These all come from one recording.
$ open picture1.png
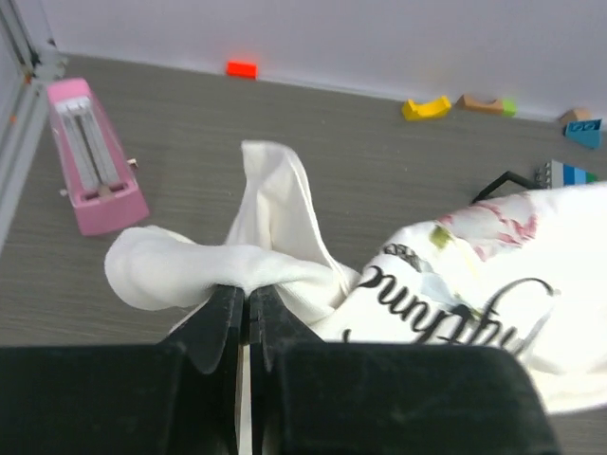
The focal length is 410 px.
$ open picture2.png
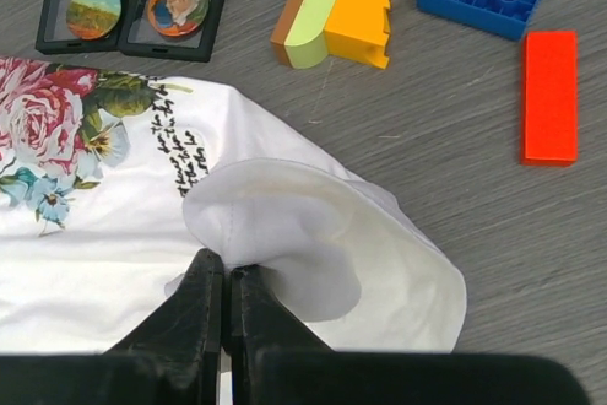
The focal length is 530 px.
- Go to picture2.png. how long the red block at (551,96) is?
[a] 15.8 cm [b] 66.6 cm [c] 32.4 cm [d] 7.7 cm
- d
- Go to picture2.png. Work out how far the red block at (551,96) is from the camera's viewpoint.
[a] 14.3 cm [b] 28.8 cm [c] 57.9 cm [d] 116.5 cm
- b
